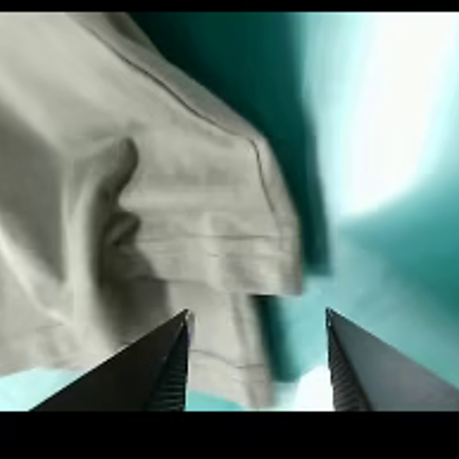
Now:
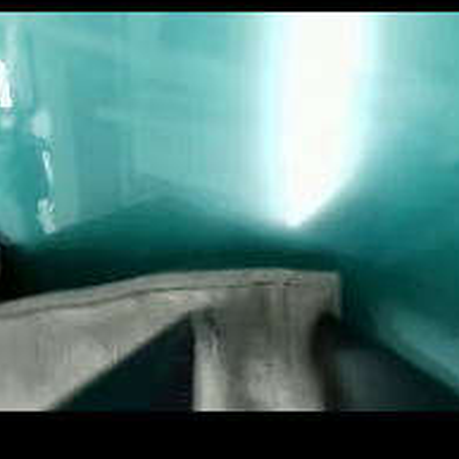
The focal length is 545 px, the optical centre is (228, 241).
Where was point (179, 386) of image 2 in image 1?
on the gripper
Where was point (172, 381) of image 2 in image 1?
on the gripper
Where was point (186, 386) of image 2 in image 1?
on the gripper
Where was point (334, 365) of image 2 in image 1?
on the gripper
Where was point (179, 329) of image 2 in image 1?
on the gripper
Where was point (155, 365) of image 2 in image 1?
on the gripper
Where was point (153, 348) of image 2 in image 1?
on the gripper
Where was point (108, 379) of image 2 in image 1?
on the gripper
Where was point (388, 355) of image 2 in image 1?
on the gripper
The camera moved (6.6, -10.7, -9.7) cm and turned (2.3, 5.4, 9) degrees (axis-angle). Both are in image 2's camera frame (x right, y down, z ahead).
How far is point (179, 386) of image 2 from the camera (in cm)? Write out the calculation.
In image 1: it moves with the camera, so can't triangulate
Depth by eye: about 13.8 cm
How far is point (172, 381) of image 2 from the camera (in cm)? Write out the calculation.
In image 1: it moves with the camera, so can't triangulate
Depth by eye: about 13.2 cm
